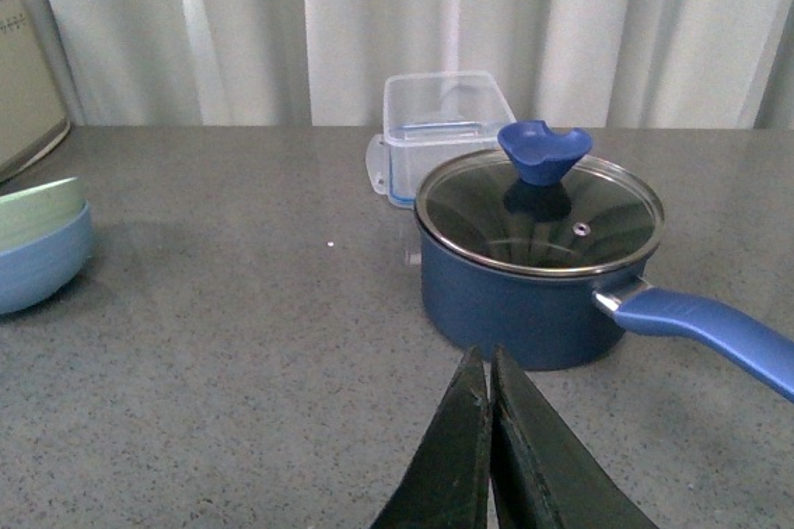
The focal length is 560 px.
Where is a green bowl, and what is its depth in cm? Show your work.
Pixel: (18, 219)
Endpoints: (20, 192), (35, 238)
Size in the image = √((35 - 20)² + (238 - 192)²) = 48 px
Actual size ≈ 3.4 cm
Distance = focal length × actual size / size in the image = 560 × 3.4 / 48 = 39.7 cm
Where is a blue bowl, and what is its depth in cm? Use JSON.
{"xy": [18, 276], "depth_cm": 38.6}
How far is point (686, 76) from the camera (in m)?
0.705
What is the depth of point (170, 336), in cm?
40.4
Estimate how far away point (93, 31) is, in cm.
67.4
